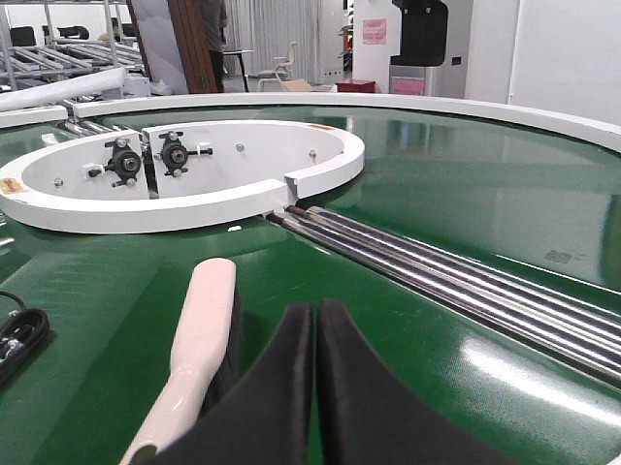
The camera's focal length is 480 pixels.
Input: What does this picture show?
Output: A shiny dark green surface holds curved white rails, a set of long metallic strips, two small black knob-like parts and a white-topped elongated object, with furniture legs and a chair in the background.
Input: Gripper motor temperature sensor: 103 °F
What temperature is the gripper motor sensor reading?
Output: The gripper motor sensor reads 103 °F.
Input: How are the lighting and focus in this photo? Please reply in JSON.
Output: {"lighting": "bright, with reflections on the glossy surface", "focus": "mostly sharp"}
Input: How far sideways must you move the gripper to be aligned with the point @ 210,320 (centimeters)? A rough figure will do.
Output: left: 7
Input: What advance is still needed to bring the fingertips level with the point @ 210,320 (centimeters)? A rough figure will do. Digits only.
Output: 19
